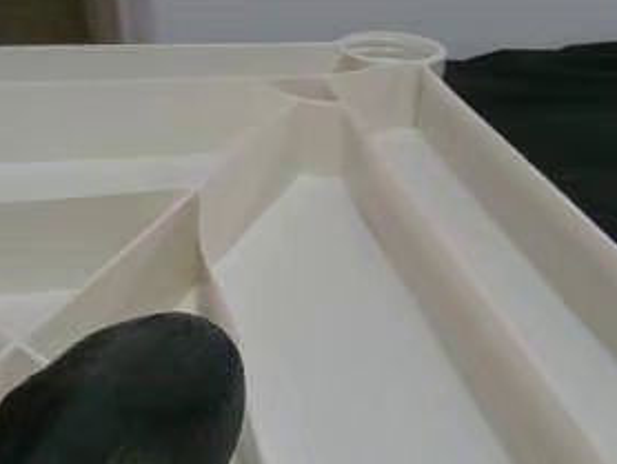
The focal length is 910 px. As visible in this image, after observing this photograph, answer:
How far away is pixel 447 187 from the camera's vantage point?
1.117ft

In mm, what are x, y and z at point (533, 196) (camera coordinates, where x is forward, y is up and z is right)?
(284, 11, 72)

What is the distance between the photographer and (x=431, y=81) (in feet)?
1.35

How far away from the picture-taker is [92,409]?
7.4 centimetres

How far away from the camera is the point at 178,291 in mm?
274

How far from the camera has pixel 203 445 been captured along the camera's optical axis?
0.09m

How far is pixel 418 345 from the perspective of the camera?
0.840 feet

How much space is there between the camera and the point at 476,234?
0.984 ft

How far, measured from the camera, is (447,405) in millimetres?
231

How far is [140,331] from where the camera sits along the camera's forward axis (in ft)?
0.32
